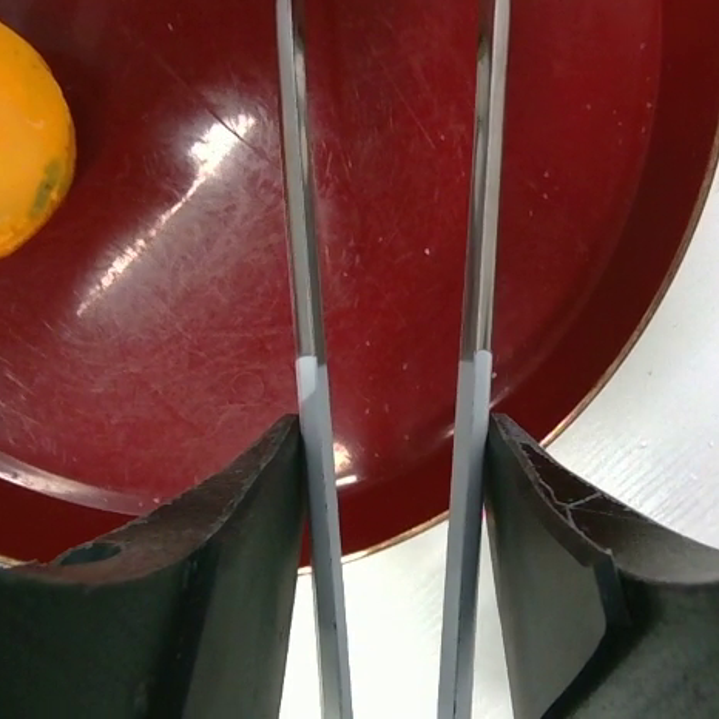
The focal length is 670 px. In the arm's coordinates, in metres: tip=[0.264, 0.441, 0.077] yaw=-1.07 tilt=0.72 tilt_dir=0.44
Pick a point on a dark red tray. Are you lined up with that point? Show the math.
Dark red tray: at (70, 367)
Going straight down, the gripper lands at: (384, 370)
Offset right in the image ≈ -0.097 m
Offset up in the image ≈ 0.002 m
Image right, in the arm's axes = (cos(yaw), sin(yaw)) = (cos(-1.07), sin(-1.07)) = (0.480, -0.877)
Image up, in the arm's axes = (-sin(yaw), cos(yaw)) = (0.877, 0.480)
Move = offset right · image right + offset up · image up = -0.097 · (0.480, -0.877) + 0.002 · (0.877, 0.480) = (-0.045, 0.086) m
Goal = tip + move = (0.264, 0.441) + (-0.045, 0.086) = (0.219, 0.527) m
Distance to move = √((-0.045)² + 0.086²) = 0.097 m
Lined up (within 0.02 m)? 0.097 ≥ 0.02, so no
